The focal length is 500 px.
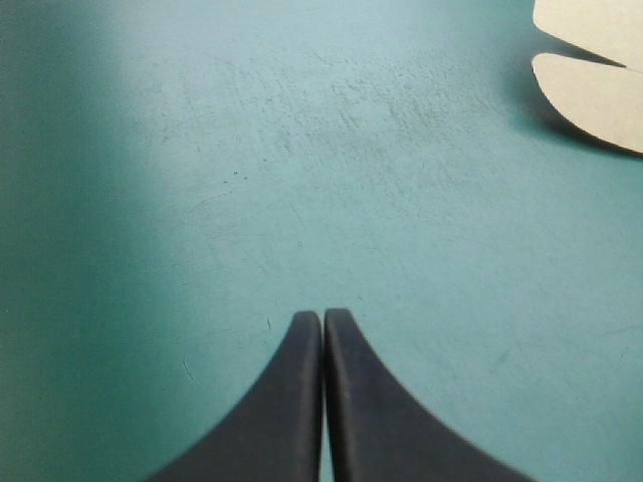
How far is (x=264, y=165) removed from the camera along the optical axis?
42.8 cm

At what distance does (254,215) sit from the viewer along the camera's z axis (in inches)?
15.13

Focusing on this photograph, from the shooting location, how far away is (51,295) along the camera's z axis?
12.77 inches

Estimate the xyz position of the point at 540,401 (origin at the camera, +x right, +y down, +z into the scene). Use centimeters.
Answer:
(12.8, 10.7, 29.0)

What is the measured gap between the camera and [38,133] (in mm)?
441

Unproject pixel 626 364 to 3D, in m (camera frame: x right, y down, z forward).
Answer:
(0.190, 0.091, 0.309)

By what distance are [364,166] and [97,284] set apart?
230mm

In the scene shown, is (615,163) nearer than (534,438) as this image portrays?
No

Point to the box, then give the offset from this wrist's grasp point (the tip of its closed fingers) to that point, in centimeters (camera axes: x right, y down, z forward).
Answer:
(593, 90), offset (27.9, -16.0, 39.1)

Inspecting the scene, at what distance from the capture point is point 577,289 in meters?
0.348

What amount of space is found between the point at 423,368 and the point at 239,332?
0.376ft

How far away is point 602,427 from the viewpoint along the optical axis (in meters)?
0.280

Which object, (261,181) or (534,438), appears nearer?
(534,438)

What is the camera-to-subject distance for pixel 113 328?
309mm

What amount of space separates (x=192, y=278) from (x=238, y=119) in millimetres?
190

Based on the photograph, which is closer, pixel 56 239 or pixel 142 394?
pixel 142 394

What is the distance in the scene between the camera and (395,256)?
0.362 m

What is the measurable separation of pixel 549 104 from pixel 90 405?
1.605ft
